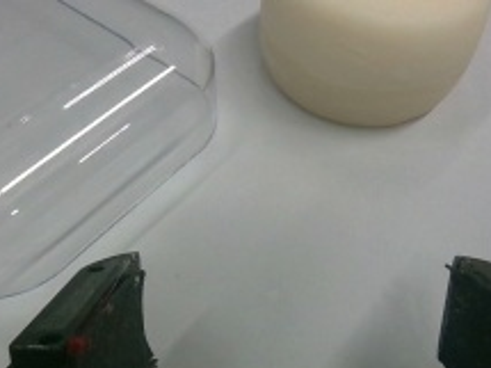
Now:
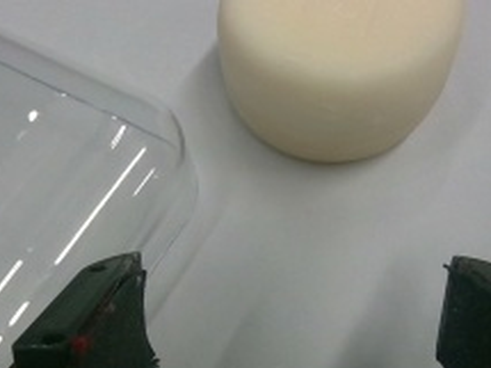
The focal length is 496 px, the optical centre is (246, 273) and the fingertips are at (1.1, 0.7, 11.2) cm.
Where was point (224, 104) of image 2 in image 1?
[255, 60]
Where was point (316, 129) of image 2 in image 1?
[343, 73]
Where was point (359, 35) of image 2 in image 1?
out of view
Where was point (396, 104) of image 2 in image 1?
[424, 60]
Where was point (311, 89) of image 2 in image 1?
[347, 25]
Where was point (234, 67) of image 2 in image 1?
[271, 5]
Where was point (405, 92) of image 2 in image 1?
[434, 49]
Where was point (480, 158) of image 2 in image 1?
out of view
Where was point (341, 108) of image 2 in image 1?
[372, 51]
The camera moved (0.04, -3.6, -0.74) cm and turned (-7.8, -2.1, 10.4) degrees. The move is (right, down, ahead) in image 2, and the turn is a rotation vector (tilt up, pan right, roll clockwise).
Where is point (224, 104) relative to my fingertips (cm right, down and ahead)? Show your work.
Match in image 1: (255, 60)
Lens distortion: small
Corrected for the turn = (255, 60) rotated by (7.8, 2.1, -10.4) degrees = (227, -25)
Disparity in y = -25 − 104 = -129 px
Pixels from centre = -25 − 273 = -298 px
Depth = (focal length × move down − pixels from centre × move ahead) ÷ disparity = (496 × (-3.6) − (-298) × (-0.74)) ÷ (-129) = (-1785.6 − 220.52) ÷ (-129) = -2006.12 ÷ (-129) = 15.6 cm
Right of the camera = (x − centre x) × depth ÷ focal length = (224 − 246) × 15.6 ÷ 496 = -0.7 cm
Down from the camera = (y − centre y) × depth ÷ focal length = (104 − 273) × 15.6 ÷ 496 = -5.3 cm
Offset = (right, down, depth) − fingertips = (-0.7, -5.3, 15.6) − (1.1, 0.7, 11.2) = (-1.8, -6.0, 4.4) cm
Between the fingers? no
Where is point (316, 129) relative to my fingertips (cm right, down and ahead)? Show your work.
Match in image 1: (343, 73)
Lens distortion: small
Corrected for the turn = (343, 73) rotated by (7.8, 2.1, -10.4) degrees = (322, -30)
Disparity in y = -30 − 129 = -159 px
Pixels from centre = -30 − 273 = -303 px
Depth = (focal length × move down − pixels from centre × move ahead) ÷ disparity = (496 × (-3.6) − (-303) × (-0.74)) ÷ (-159) = (-1785.6 − 224.22) ÷ (-159) = -2009.82 ÷ (-159) = 12.6 cm
Right of the camera = (x − centre x) × depth ÷ focal length = (316 − 246) × 12.6 ÷ 496 = 1.8 cm
Down from the camera = (y − centre y) × depth ÷ focal length = (129 − 273) × 12.6 ÷ 496 = -3.7 cm
Offset = (right, down, depth) − fingertips = (1.8, -3.7, 12.6) − (1.1, 0.7, 11.2) = (0.7, -4.4, 1.4) cm
Between the fingers? no
